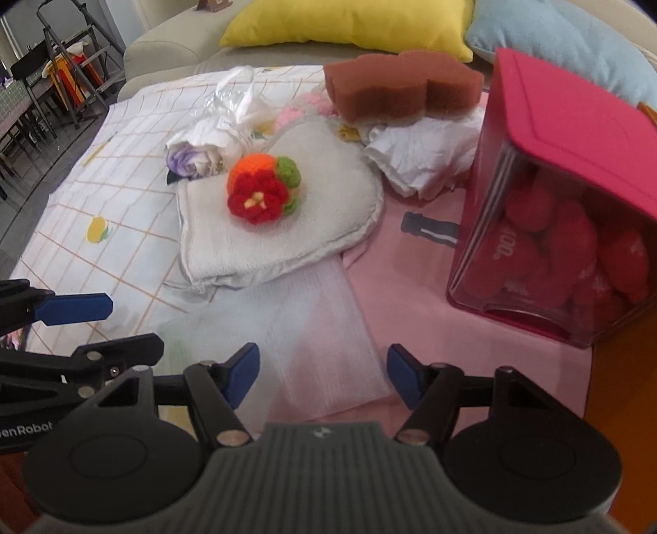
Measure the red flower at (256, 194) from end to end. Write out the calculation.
Physical span ≈ 3.2 cm
Edges: (234, 184), (283, 206)
Apparent span = √((283 − 234)² + (206 − 184)²) = 54 px
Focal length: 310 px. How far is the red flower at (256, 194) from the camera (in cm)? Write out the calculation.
Depth = focal length × physical span / apparent span = 310 × 3.2 / 54 = 18.4 cm
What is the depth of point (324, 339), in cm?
17.7
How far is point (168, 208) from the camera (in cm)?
25.1
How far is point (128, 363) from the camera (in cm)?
12.5
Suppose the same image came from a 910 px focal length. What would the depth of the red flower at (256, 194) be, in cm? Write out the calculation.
Depth = focal length × physical span / apparent span = 910 × 3.2 / 54 = 53.9 cm
